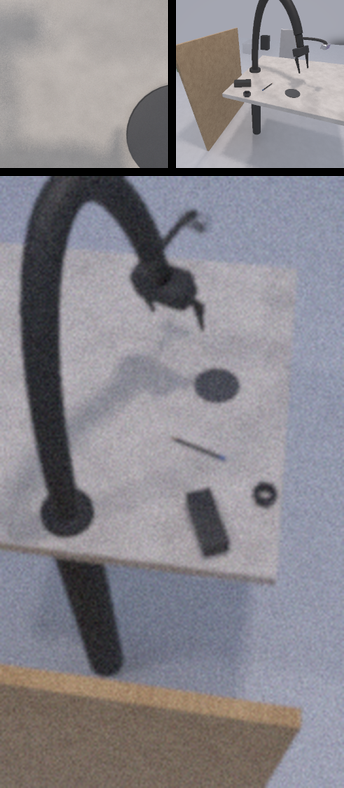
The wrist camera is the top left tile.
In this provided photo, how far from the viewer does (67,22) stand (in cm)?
25.3

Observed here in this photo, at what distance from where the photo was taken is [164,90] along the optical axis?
265 millimetres

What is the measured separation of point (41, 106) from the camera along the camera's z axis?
0.858ft

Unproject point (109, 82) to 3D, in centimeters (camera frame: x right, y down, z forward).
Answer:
(2.2, -0.2, 26.4)

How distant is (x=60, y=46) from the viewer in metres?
0.255

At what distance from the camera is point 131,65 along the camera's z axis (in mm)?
263

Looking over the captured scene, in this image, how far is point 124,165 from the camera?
277 millimetres

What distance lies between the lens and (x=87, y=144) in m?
0.270

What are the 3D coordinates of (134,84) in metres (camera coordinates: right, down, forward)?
(0.043, 0.000, 0.266)

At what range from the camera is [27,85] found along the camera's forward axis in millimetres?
258

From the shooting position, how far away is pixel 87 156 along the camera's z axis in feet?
0.893
